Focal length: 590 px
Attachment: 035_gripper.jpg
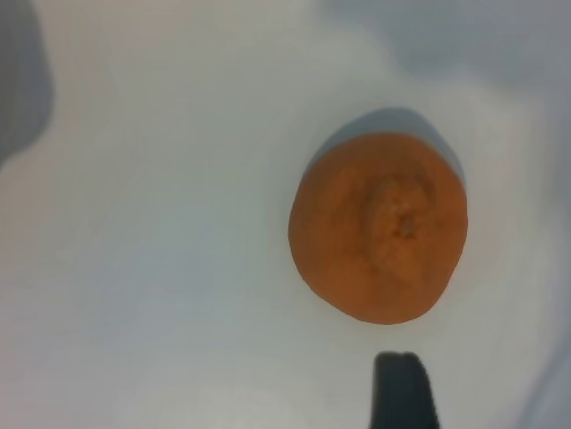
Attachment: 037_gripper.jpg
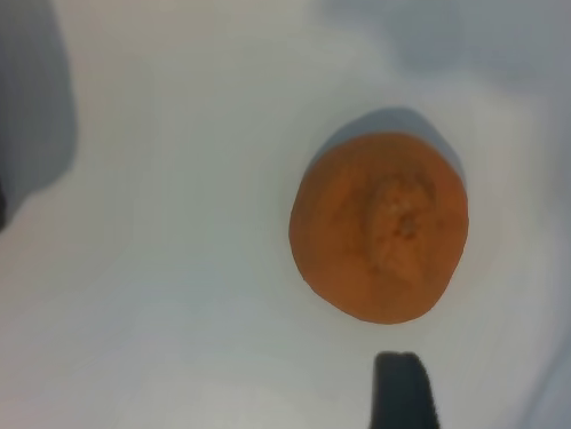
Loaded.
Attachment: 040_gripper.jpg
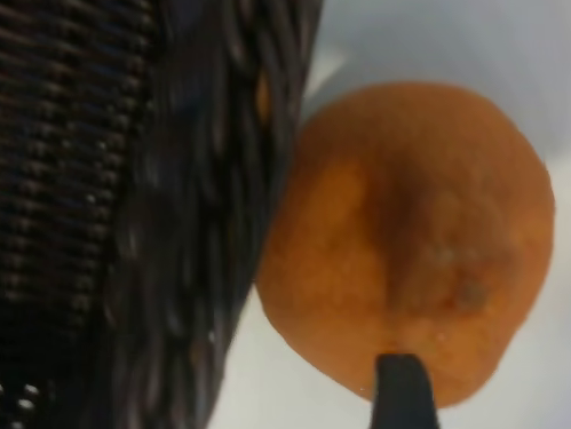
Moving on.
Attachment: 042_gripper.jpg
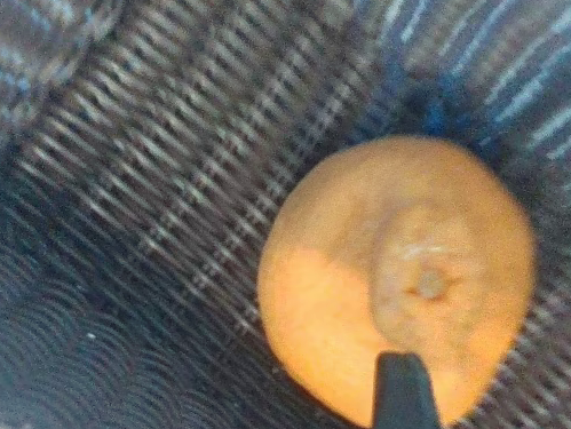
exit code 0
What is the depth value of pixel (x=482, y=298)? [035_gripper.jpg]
0.35 m.
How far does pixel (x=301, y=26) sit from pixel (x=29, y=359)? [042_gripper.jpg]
0.14 m.
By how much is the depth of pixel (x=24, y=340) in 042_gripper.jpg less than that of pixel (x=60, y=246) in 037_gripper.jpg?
0.15 m.
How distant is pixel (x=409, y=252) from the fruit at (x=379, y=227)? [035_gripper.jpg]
0.02 m.
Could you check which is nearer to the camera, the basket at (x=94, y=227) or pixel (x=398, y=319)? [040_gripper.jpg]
Pixel (x=398, y=319).
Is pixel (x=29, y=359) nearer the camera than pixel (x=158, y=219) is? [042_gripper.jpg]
Yes.
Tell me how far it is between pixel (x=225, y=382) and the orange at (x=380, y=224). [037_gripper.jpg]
0.14 m.
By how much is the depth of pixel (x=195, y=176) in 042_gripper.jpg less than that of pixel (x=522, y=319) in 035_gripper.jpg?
0.12 m.
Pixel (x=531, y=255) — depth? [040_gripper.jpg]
0.17 m.
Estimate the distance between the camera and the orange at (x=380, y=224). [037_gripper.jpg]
0.28 m.
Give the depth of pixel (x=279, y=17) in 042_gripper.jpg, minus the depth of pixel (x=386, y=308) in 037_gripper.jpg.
-0.09 m.
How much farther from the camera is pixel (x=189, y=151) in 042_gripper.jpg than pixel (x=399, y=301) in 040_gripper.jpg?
0.08 m.
